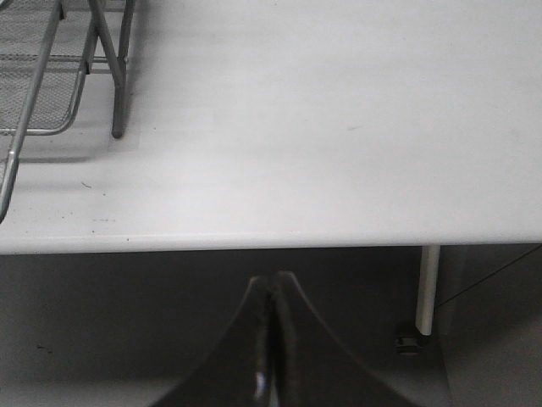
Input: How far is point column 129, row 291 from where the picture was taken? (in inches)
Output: 42.7
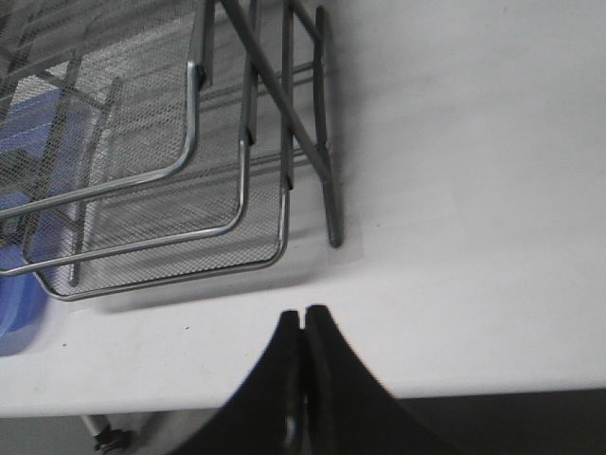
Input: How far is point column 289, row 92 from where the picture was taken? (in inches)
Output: 14.3
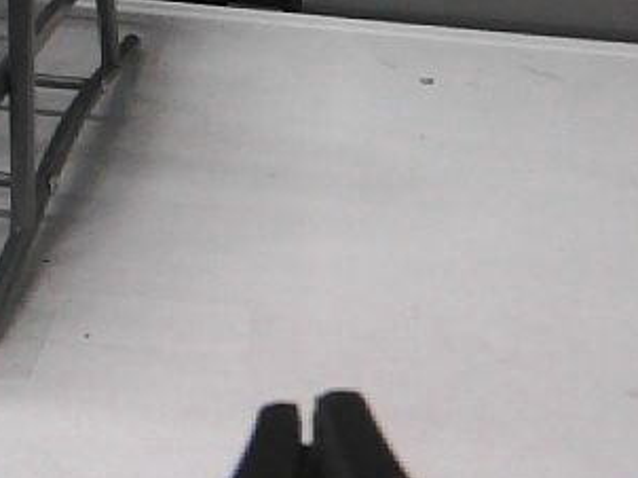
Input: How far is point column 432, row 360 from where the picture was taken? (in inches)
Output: 15.6
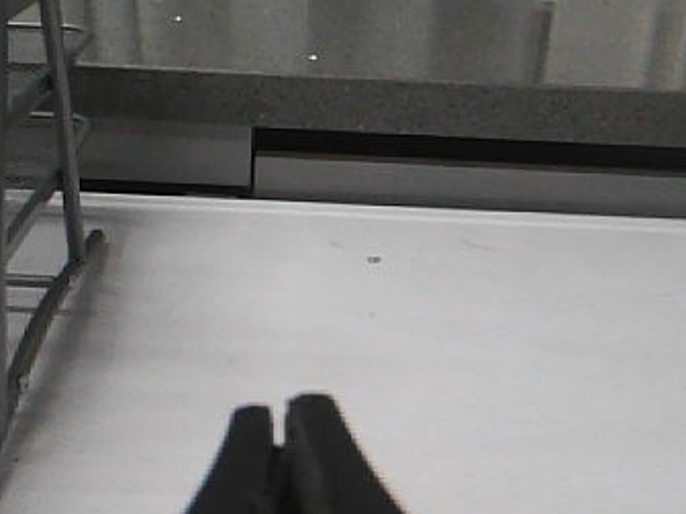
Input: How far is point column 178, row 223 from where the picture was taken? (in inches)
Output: 26.1
